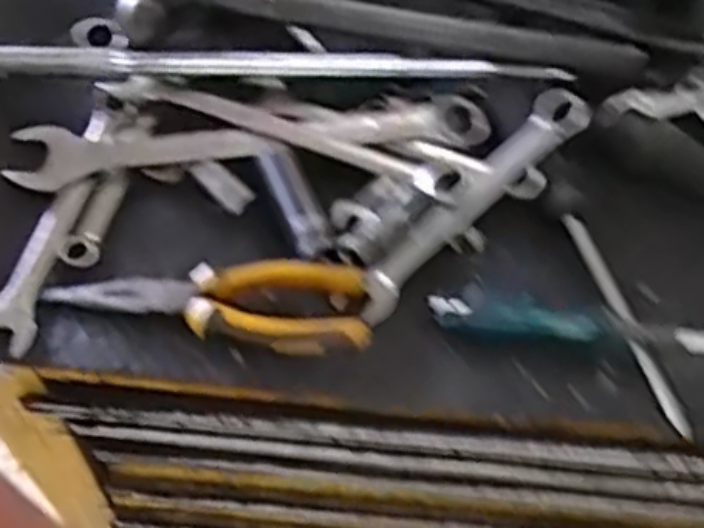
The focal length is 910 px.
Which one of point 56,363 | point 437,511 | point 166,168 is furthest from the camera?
point 437,511

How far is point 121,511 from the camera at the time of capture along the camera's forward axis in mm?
875

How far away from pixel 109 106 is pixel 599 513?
513 millimetres

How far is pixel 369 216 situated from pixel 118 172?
16.3cm

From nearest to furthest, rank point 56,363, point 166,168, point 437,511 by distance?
1. point 56,363
2. point 166,168
3. point 437,511

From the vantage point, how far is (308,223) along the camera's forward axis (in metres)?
0.556

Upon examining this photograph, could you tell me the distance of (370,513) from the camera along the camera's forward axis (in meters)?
0.827

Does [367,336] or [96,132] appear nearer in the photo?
[367,336]

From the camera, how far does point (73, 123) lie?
0.586 metres

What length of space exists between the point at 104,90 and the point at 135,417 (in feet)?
0.719

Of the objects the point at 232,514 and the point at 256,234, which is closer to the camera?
the point at 256,234

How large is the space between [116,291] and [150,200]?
0.075 metres

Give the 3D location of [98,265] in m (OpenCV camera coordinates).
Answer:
(-0.155, 0.001, 0.546)

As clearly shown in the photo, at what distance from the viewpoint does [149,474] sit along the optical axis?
2.610ft

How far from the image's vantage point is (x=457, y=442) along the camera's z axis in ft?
1.967

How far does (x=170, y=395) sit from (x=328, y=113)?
21.4cm

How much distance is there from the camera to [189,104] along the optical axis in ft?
1.999

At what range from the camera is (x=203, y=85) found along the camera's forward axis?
0.608 m

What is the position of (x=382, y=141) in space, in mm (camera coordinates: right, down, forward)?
(20, -80, 600)

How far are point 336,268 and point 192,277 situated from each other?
0.086m

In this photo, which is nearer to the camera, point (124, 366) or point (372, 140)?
point (124, 366)

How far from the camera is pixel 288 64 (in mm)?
603

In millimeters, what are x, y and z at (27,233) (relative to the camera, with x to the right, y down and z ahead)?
(-199, -19, 547)
